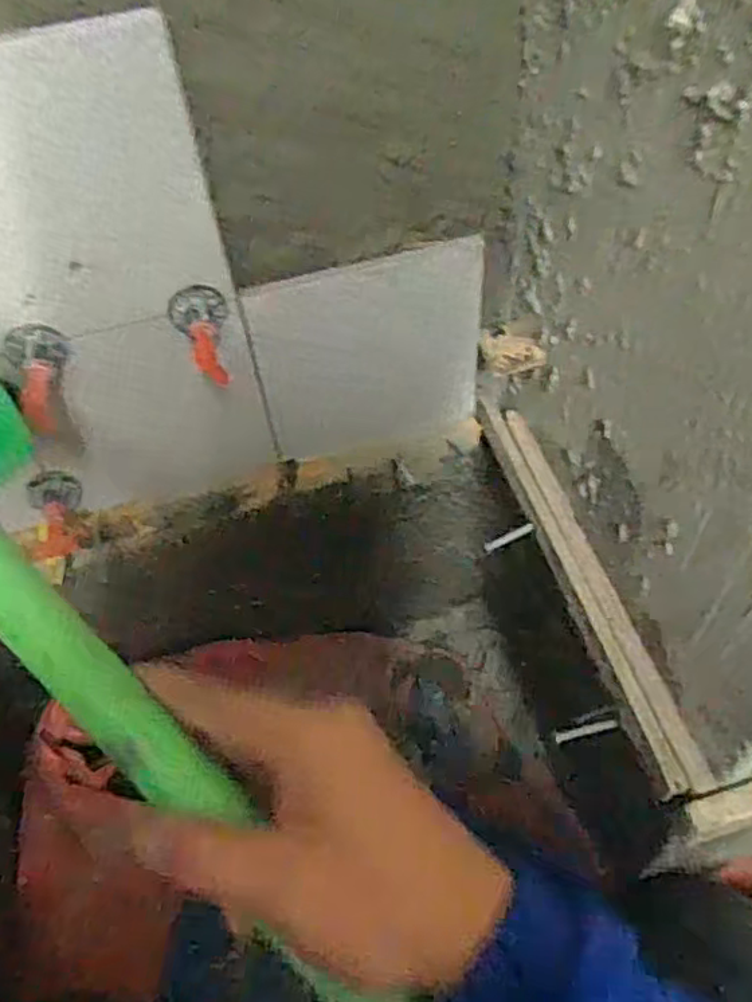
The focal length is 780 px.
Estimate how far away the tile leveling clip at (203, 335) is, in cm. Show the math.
Endpoints: (211, 286), (213, 384)
Real size: about 5.4 cm
Apparent size = sqrt((213 - 211)^2 + (384 - 286)^2) = 98 px
Distance from the camera = focal length * real size / apparent size = 780 * 5.4 / 98 = 43.0 cm
